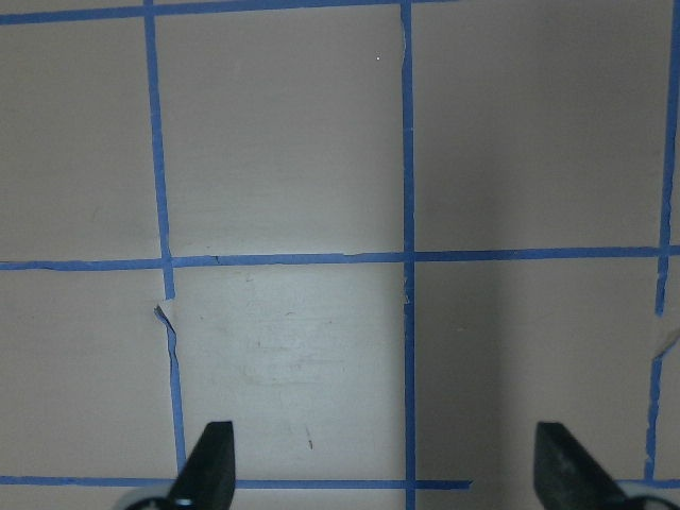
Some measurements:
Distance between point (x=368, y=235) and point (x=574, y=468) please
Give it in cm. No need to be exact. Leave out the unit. 37
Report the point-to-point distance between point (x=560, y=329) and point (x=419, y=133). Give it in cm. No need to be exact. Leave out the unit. 24
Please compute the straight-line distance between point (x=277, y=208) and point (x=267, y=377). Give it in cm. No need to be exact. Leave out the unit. 17
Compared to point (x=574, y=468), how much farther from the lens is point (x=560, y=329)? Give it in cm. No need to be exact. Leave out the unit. 36
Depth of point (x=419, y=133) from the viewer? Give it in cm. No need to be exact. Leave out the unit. 46
